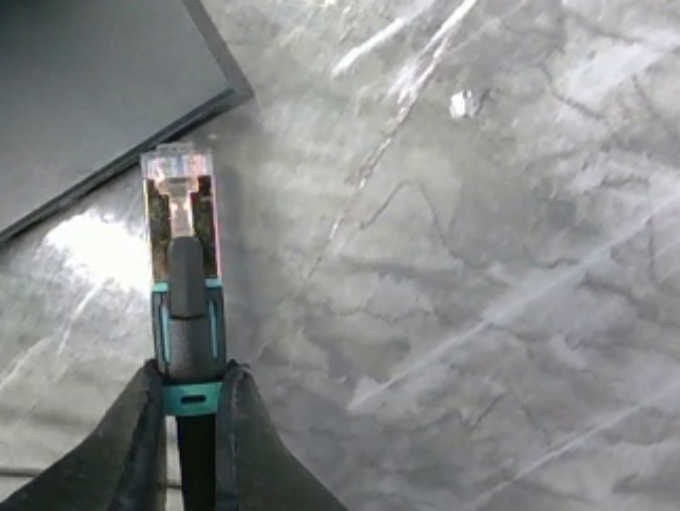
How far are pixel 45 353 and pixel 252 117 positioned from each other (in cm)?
6.3

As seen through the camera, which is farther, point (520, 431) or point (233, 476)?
point (520, 431)

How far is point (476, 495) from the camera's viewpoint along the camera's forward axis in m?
0.16

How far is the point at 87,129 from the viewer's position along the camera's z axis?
0.13 meters

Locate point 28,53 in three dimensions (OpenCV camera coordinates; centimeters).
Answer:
(-4.9, -3.2, 12.7)

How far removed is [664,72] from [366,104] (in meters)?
0.05

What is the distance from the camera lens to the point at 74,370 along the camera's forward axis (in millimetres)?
161

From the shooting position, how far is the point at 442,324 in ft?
0.52

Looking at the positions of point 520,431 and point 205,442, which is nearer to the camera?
point 205,442

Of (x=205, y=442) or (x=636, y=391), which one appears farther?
(x=636, y=391)

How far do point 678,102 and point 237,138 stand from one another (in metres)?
0.08

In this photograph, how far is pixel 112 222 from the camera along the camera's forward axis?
0.16 metres

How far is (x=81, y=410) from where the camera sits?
0.16 metres

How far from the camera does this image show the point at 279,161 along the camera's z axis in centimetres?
15.4

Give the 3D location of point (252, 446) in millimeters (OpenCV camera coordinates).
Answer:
(-11, 24, 103)

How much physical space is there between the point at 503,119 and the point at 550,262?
0.03 meters

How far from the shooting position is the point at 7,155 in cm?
13.1

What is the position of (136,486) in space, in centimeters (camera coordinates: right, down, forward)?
(-2.3, 2.6, 8.9)

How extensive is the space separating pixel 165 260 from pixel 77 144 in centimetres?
2.4

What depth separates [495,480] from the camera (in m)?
0.16

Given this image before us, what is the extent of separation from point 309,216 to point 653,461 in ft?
0.26
